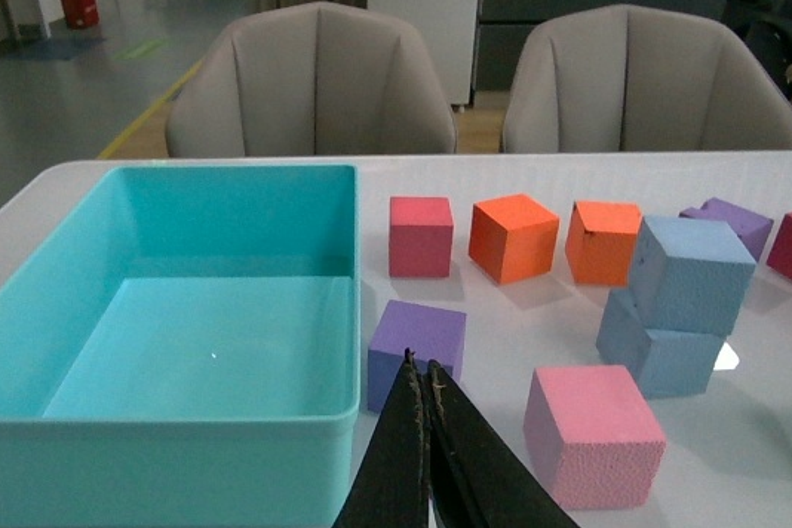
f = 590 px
With the camera turning leftward, would whatever is at the centre of the current view leave the shot later or earlier than the blue block at <693, 266>?
A. later B. earlier

A

A horizontal line sweeps up the photo from the bottom edge. Which of the pink foam cube at <594, 433> or the blue block at <693, 266> does it touch first?
A. the pink foam cube B. the blue block

A

Sorting detections by x descending, would the pink foam cube at <594, 433> come before or after an object sitting exactly at the image centre?
A. before B. after

A

